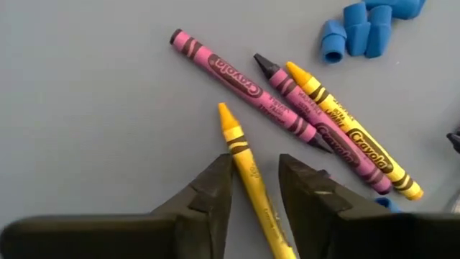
> Were the wrist camera rolled upside down about its lens axis, would the yellow crayon near column 407, row 187 show up to the right or left of the pink crayon near column 187, row 45?
left
> Which way should the camera pan to bring the yellow crayon near column 407, row 187 to the centre of the view, left or right?
right
